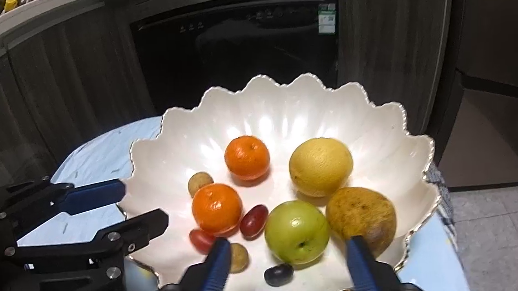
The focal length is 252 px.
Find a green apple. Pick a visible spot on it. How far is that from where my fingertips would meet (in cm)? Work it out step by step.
Where the fingertips would meet: at (291, 244), depth ≈ 12.9 cm
Green apple: at (297, 231), depth ≈ 16.8 cm
Forward = object depth - fingertip depth = 16.8 - 12.9 = 3.9 cm
Right of the fingertips ≈ 0.5 cm
Down from the fingertips ≈ 0.2 cm
Total distance = √(forward² + right² + down²) = √(3.9² + 0.5² + 0.2²) = 3.9 cm
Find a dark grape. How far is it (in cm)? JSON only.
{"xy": [279, 274], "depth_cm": 17.0}
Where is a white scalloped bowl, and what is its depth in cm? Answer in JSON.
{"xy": [179, 139], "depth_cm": 27.0}
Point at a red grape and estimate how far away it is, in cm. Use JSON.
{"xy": [201, 239], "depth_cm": 19.9}
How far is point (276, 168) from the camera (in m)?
0.276
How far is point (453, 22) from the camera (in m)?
0.501
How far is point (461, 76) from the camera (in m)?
0.551
